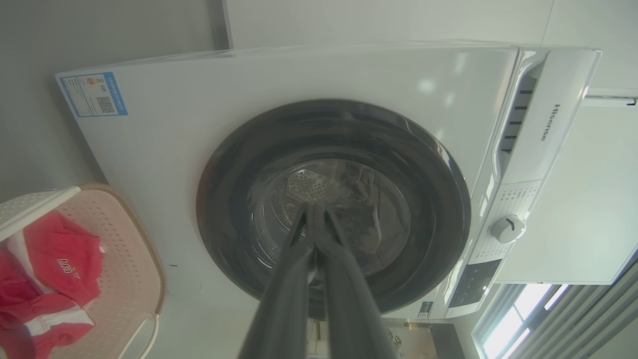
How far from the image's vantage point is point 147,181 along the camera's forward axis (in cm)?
45.8

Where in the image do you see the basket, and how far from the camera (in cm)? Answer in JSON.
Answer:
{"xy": [125, 260], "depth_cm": 45.9}

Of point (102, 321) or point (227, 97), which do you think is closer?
point (227, 97)

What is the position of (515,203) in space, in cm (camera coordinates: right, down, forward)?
(35.7, 2.2, 43.4)

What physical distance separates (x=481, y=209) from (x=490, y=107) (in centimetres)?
18.9

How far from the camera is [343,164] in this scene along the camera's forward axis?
0.401m

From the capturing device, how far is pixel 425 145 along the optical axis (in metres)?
0.337

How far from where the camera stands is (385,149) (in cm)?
35.7

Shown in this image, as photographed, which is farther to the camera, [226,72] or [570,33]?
[570,33]

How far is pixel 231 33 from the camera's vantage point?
0.874m

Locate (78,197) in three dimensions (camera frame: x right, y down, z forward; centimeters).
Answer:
(-37.2, 0.9, 36.0)

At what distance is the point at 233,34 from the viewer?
0.875 meters

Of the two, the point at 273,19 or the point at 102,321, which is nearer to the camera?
the point at 102,321

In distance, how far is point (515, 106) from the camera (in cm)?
33.8

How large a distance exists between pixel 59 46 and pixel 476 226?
32.51 inches

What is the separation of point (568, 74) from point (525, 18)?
0.655m

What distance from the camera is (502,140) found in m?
0.366

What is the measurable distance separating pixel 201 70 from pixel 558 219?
4.721ft
